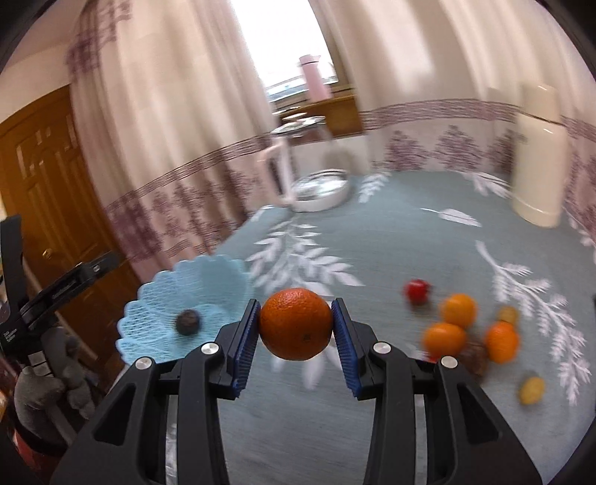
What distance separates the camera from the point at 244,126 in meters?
0.637

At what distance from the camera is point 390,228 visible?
1.168 ft

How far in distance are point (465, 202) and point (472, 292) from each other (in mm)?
220

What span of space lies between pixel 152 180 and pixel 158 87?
57.0 cm

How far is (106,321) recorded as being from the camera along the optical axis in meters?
1.283

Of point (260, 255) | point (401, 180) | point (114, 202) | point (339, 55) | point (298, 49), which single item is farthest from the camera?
point (114, 202)

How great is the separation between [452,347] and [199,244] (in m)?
1.162

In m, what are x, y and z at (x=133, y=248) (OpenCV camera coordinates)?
(-1.127, 0.018, 1.296)

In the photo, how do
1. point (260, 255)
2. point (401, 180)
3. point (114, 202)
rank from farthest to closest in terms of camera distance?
point (114, 202), point (401, 180), point (260, 255)

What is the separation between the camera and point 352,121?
564mm

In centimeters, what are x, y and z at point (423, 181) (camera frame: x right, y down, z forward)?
(28.8, -14.5, 44.8)

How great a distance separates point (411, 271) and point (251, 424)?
26.0cm

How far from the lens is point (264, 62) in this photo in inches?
26.21

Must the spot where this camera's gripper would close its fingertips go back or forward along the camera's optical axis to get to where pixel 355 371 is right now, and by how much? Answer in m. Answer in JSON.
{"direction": "back", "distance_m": 0.061}

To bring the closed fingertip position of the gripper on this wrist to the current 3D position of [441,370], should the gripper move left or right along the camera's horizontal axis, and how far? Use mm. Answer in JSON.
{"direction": "right", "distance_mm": 49}

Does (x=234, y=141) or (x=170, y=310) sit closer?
(x=170, y=310)

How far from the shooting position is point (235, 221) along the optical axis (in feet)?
2.863

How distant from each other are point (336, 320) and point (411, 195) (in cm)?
40.4

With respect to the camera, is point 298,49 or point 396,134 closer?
point 396,134

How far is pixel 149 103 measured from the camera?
2.453 ft

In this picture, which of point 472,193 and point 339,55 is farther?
point 339,55

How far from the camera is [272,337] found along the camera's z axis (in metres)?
0.102

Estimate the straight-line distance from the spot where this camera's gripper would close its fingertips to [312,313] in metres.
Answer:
0.027

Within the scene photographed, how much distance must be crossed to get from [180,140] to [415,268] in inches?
34.28

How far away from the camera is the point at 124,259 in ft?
4.743

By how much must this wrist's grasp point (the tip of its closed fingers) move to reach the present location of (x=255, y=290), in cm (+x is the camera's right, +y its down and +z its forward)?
(-6.3, 3.1, 21.2)

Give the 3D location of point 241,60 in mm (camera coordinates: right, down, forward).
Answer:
(-172, -579, 528)
